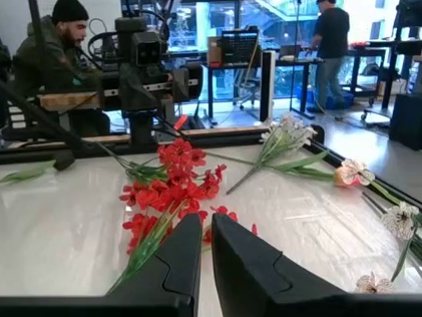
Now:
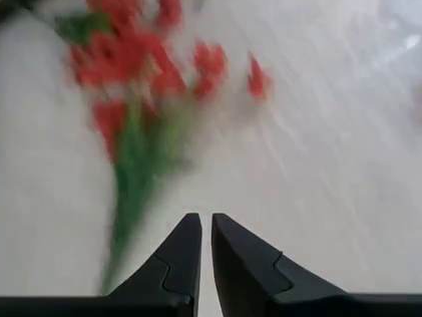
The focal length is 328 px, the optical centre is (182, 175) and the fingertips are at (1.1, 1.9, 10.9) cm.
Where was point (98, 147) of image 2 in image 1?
[124, 242]
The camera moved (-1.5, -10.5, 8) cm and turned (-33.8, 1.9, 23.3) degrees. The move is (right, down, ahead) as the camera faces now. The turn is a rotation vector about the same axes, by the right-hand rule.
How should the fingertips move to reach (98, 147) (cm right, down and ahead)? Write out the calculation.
In image 1: (124, 242)
Lens distortion: small
Corrected for the turn = (124, 242) rotated by (33.8, -1.9, -23.3) degrees = (102, 68)
Shift in y = 68 - 147 = -79 px
Pixels from centre = 68 - 175 = -107 px
Depth = (focal length * move down - pixels from centre * move ahead) / shift = (328 * (-10.5) - (-107) * 8) / (-79) = (-3444 - (-856)) / (-79) = -2588 / (-79) = 32.8 cm
Right of the camera = (x - centre x) * depth / focal length = (98 - 182) * 32.8 / 328 = -8.4 cm
Down from the camera = (y - centre y) * depth / focal length = (147 - 175) * 32.8 / 328 = -2.8 cm
From the fingertips = (right, down, depth) - fingertips = (-8.4, -2.8, 32.8) - (1.1, 1.9, 10.9) = (-9.5, -4.7, 21.9) cm
Between the fingers? no
